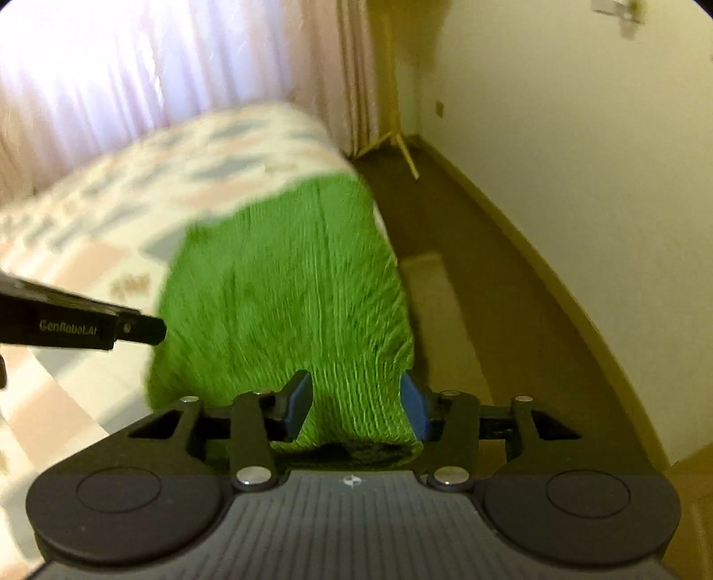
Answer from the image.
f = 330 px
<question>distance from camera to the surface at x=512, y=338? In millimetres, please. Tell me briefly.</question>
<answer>The scene depth at the surface at x=512, y=338 is 1031 mm.</answer>
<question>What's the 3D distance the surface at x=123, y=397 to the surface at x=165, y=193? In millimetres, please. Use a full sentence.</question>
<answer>As the crow flies, the surface at x=123, y=397 to the surface at x=165, y=193 is 462 mm.</answer>
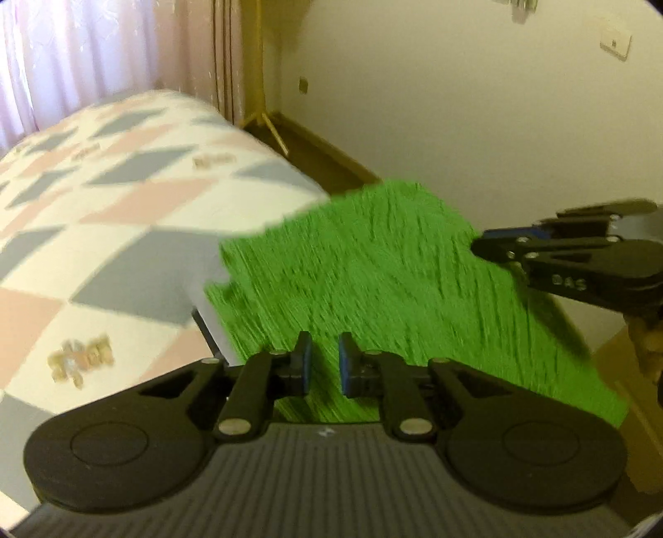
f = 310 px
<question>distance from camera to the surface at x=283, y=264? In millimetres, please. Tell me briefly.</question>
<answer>The scene depth at the surface at x=283, y=264 is 203 mm.</answer>
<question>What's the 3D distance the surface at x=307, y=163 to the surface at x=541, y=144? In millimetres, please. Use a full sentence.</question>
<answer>As the crow flies, the surface at x=307, y=163 to the surface at x=541, y=144 is 1146 mm.</answer>
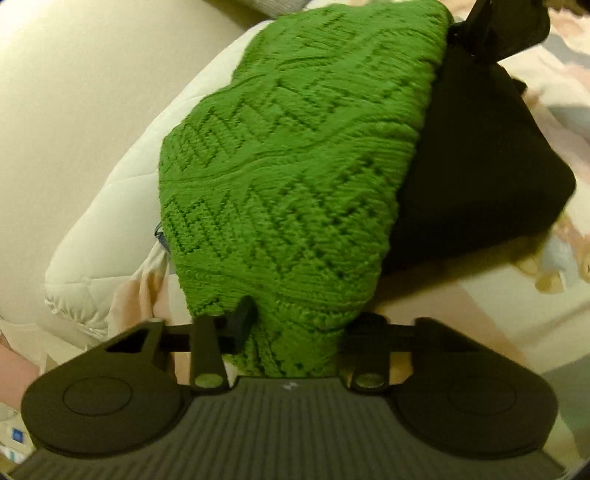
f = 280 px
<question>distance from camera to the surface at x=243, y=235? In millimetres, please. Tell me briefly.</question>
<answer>The scene depth at the surface at x=243, y=235 is 150 mm.</answer>
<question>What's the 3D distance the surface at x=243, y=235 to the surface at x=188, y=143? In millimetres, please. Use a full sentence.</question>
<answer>As the crow flies, the surface at x=243, y=235 to the surface at x=188, y=143 is 131 mm.</answer>
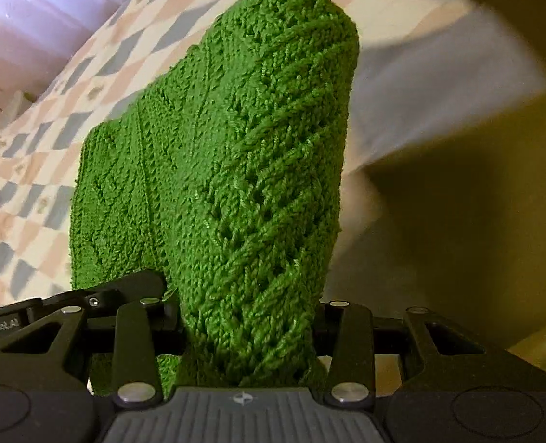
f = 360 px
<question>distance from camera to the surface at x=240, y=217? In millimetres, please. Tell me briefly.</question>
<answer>The scene depth at the surface at x=240, y=217 is 97 mm.</answer>
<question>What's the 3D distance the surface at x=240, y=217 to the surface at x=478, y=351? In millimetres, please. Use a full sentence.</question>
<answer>As the crow flies, the surface at x=240, y=217 to the surface at x=478, y=351 is 70 mm.</answer>
